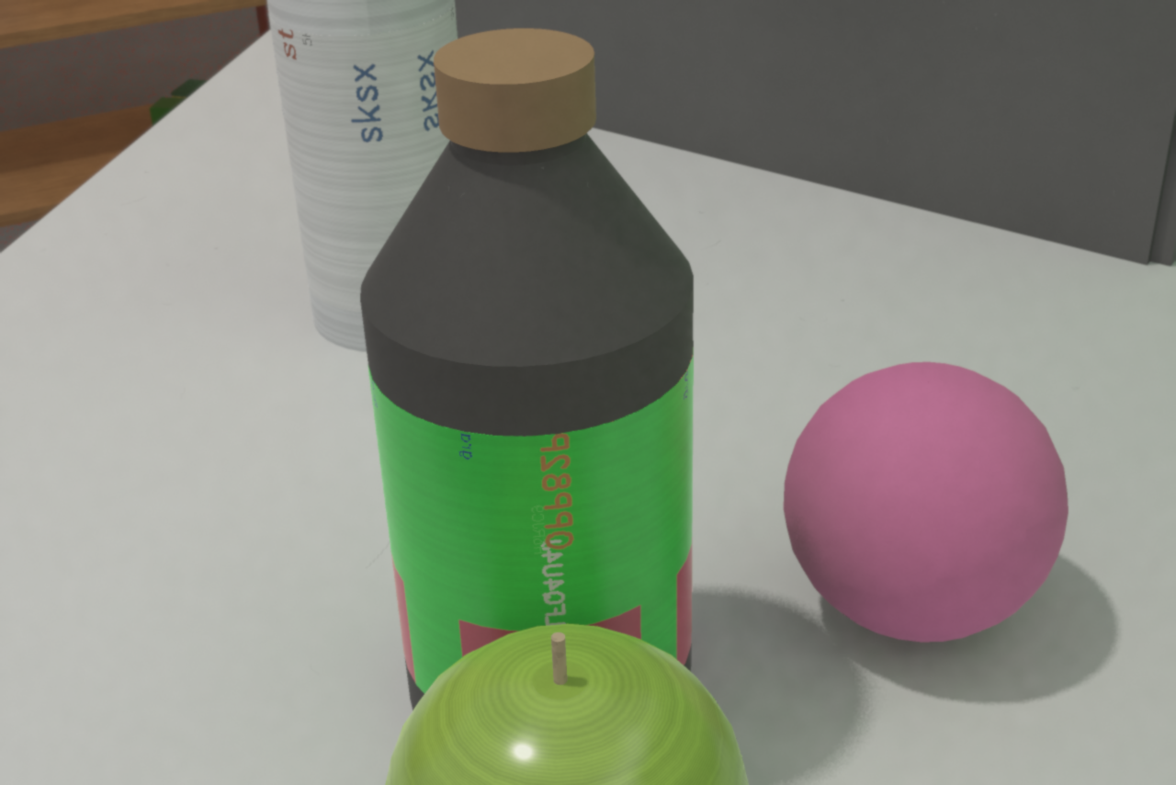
Give me the range from the camera to the bottle located at x=530, y=372. Answer in metres. Leave out the unit. 0.284
Camera-to-point at x=597, y=438 range in metres? Leave out the unit. 0.295
Pick the farther one: the ball located at x=925, y=502 or the point at x=927, y=130. point at x=927, y=130
Is the camera closer to the point at x=214, y=557 than to the point at x=263, y=774? no
What's the camera depth reading for the point at x=877, y=126 in metres? Leave out the unit. 0.576
Depth to the point at x=497, y=144, please. Answer in metres. Leave out the unit. 0.280
Compute the depth of the point at x=943, y=581 in camera coordinates. Answer in metres. Leave out the unit. 0.340
